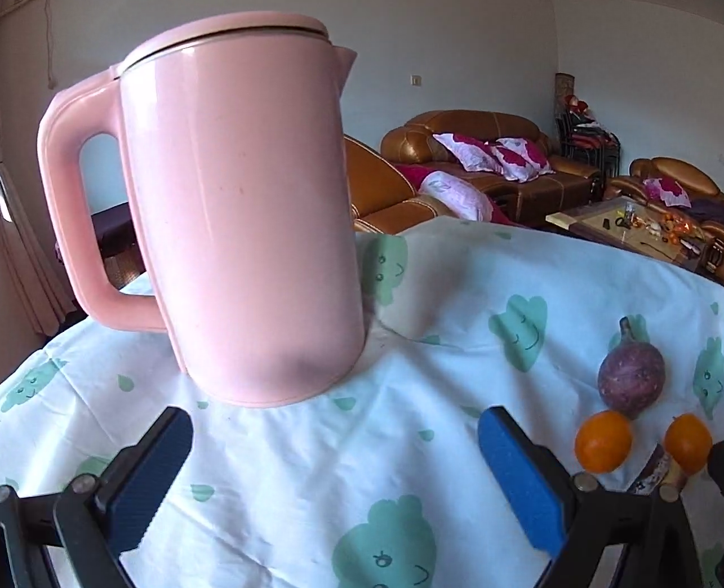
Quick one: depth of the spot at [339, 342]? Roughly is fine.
approximately 214 mm
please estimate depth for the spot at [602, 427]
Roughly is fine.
approximately 139 mm
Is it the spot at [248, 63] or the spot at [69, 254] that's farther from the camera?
the spot at [69, 254]
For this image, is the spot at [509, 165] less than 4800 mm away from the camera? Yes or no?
yes
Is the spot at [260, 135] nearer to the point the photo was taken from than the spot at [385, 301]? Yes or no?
yes
